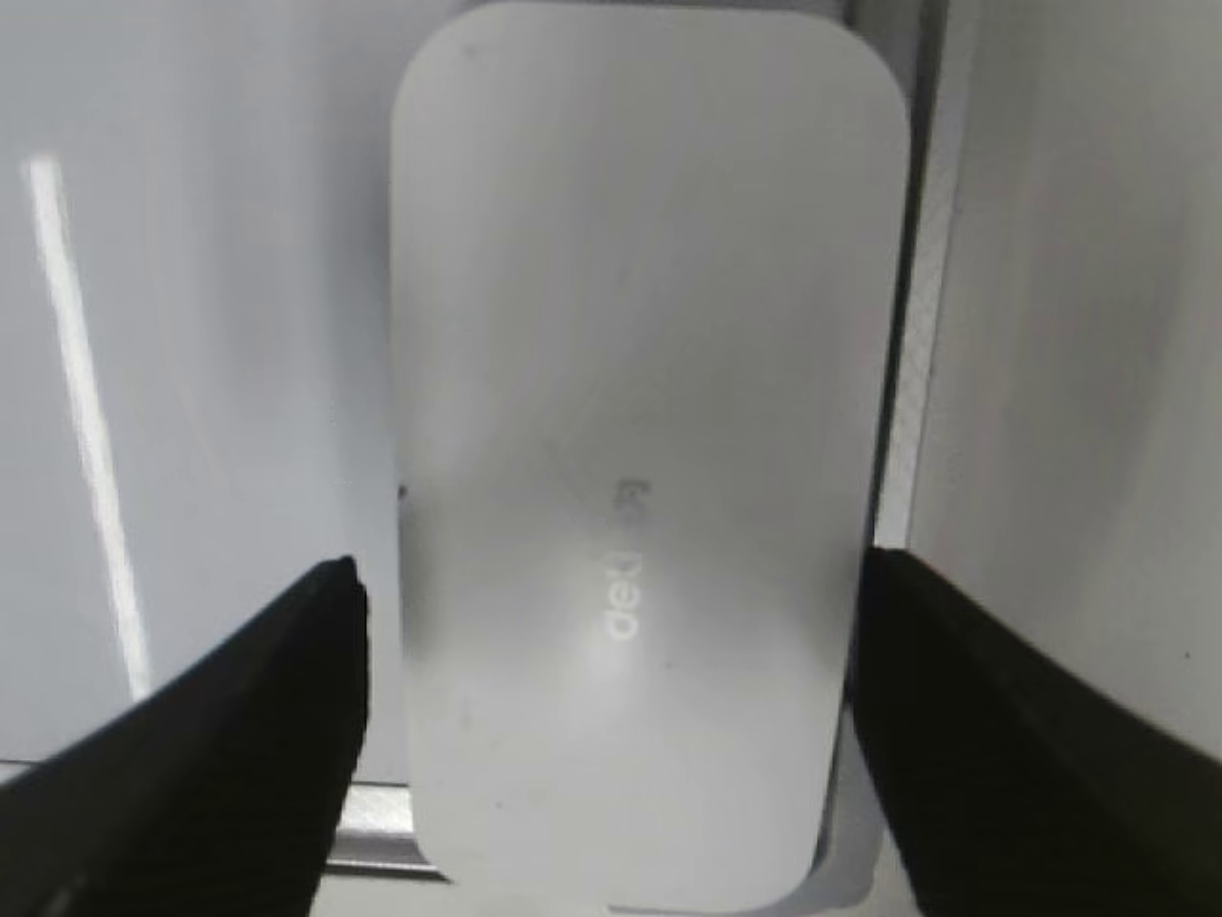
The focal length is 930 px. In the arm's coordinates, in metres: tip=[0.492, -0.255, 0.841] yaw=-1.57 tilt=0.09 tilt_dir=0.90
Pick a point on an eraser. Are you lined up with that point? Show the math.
Eraser: pixel (642, 459)
Where the gripper would land: (610, 582)
Gap right in the image ≈ 0.004 m
Gap up in the image ≈ 0.018 m
Image right, in the arm's axes = (cos(yaw), sin(yaw)) = (cos(-1.57), sin(-1.57)) = (0.001, -1.000)
Image up, in the arm's axes = (-sin(yaw), cos(yaw)) = (1.000, 0.001)
Move = gap right · image right + gap up · image up = 0.004 · (0.001, -1.000) + 0.018 · (1.000, 0.001) = (0.018, -0.004) m
Goal = tip + move = (0.492, -0.255) + (0.018, -0.004) = (0.510, -0.259) m
Length of the move = √(0.018² + (-0.004)²) = 0.018 m
Lined up (within 0.02 m)? 0.018 < 0.02, so yes
